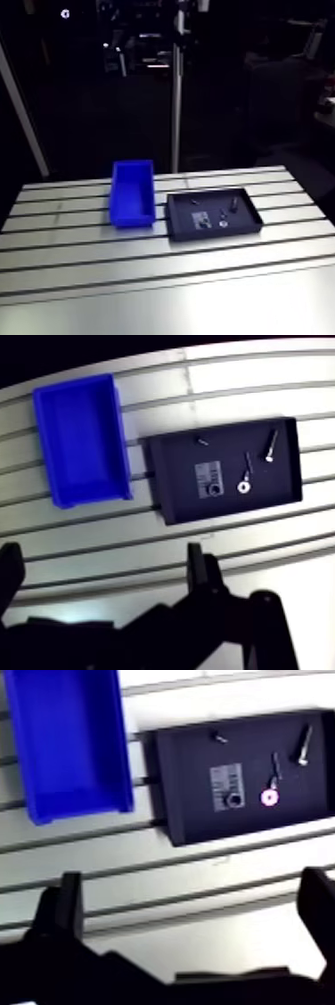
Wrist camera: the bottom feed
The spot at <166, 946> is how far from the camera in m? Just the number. 0.556
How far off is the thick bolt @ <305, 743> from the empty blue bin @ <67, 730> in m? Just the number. 0.267
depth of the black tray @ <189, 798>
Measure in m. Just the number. 0.500
